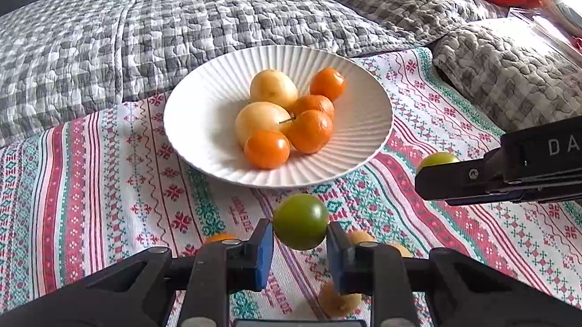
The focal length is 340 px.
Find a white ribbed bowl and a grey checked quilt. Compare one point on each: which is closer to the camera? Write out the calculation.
White ribbed bowl: pixel (201, 130), depth: about 29.5 cm
Grey checked quilt: pixel (127, 21), depth: about 39.5 cm
Comparison: 29.5 < 39.5
Closer to the camera: white ribbed bowl
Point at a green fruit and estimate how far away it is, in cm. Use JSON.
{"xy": [300, 222], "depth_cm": 14.2}
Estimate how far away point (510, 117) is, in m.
0.35
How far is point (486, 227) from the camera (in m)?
0.25
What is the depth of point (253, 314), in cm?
20.4
